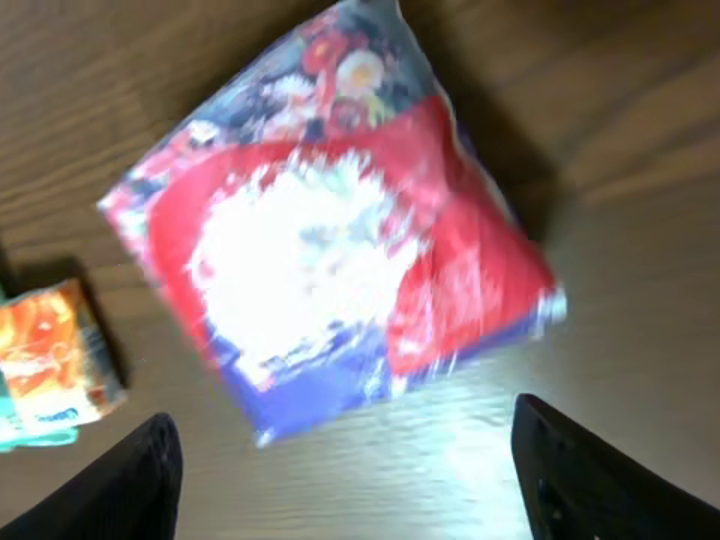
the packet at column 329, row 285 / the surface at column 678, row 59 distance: 0.146m
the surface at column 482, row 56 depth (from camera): 0.188m
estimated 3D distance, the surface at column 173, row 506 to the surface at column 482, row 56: 0.180m
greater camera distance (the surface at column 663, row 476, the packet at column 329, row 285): The surface at column 663, row 476
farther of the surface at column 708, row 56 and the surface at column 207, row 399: The surface at column 207, row 399
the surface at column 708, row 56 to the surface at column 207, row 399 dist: 0.267m
